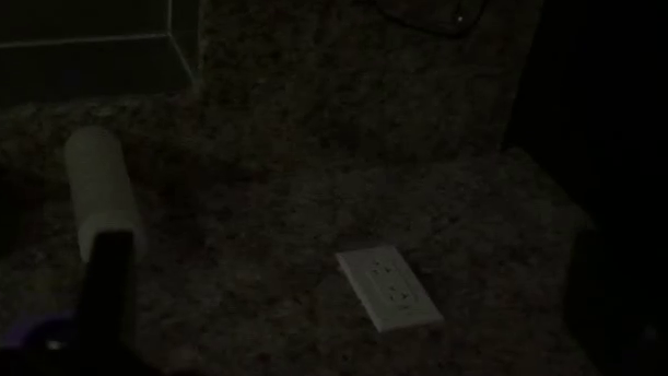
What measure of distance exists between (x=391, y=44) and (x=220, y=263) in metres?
0.31

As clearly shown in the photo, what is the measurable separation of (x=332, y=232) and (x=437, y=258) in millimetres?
112

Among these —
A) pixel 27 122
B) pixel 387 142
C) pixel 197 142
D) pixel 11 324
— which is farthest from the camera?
pixel 387 142

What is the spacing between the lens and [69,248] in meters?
0.80

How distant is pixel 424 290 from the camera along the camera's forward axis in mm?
828

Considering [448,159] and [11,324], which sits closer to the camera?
[11,324]

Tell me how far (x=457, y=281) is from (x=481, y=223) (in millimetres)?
107

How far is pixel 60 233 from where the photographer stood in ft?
2.67

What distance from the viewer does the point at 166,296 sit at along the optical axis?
765mm

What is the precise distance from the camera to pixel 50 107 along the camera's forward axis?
0.80m

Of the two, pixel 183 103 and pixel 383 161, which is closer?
pixel 183 103

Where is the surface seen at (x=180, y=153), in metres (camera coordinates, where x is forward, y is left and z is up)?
(0.883, 0.171, 0.039)

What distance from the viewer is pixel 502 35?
37.20 inches

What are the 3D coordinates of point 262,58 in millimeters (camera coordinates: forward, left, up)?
(851, 76, 138)

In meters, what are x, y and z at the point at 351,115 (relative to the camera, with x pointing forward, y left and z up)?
(0.935, -0.018, 0.084)

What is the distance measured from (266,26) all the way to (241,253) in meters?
0.24

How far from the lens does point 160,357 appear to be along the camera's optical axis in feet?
2.31

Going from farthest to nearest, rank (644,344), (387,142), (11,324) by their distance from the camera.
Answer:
(387,142) → (11,324) → (644,344)

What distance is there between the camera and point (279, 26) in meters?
0.84

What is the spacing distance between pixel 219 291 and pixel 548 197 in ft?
1.38

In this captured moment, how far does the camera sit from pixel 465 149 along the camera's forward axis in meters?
1.03

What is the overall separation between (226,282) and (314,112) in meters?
0.23
